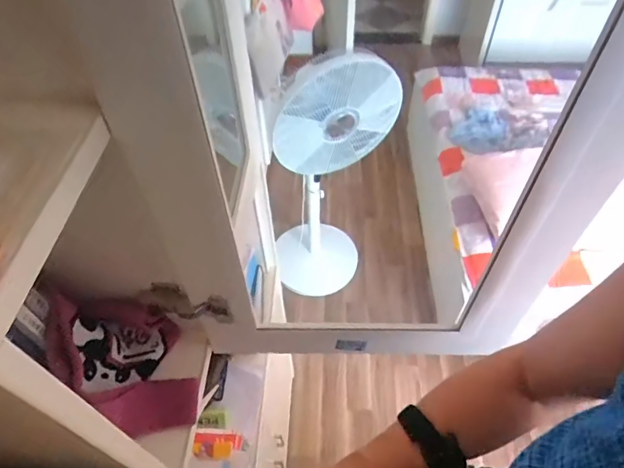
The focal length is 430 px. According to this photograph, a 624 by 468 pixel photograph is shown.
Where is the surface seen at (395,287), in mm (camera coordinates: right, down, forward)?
(400, 257, 2052)

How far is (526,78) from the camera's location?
7.562ft

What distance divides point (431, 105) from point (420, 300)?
37.95 inches

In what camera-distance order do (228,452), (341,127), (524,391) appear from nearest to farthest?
1. (524,391)
2. (228,452)
3. (341,127)

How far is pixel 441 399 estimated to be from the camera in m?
0.43

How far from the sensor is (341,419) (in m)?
1.60

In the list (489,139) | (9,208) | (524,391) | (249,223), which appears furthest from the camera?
(489,139)

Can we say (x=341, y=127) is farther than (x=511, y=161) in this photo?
No

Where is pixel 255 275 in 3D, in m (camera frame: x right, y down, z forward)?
(-0.137, 0.099, 1.037)

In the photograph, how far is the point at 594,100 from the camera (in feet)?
0.95

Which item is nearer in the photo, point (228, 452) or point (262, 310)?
point (228, 452)

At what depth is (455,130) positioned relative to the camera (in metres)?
1.99

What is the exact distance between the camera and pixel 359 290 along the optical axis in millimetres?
2072

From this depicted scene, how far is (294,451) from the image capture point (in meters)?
1.56

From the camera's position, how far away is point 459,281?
161.9cm

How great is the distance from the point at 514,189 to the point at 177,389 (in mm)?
1322

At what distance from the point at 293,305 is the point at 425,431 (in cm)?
168.0

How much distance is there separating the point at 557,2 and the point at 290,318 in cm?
219.6

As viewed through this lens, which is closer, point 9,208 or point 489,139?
point 9,208

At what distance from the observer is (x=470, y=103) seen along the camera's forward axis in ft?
7.39

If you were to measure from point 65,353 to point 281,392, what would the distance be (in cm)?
119.1

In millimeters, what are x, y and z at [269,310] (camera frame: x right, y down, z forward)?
(-108, 193, 1085)

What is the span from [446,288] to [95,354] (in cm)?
135.8
